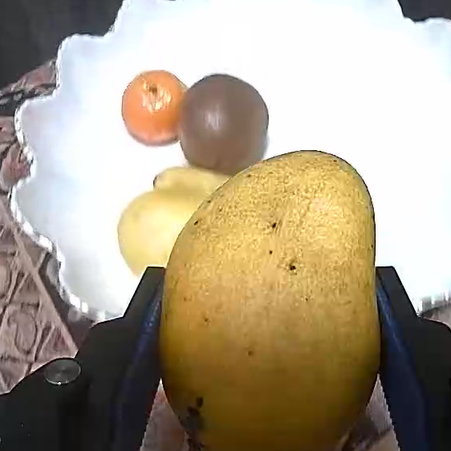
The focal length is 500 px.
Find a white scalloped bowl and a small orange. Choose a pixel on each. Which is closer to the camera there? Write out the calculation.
White scalloped bowl: pixel (375, 87), depth ≈ 33.0 cm
Small orange: pixel (152, 98), depth ≈ 30.0 cm
Compare the depths: 30.0 < 33.0
Answer: small orange
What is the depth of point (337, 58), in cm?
34.5
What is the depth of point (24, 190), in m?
0.228
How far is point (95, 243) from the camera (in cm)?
24.4
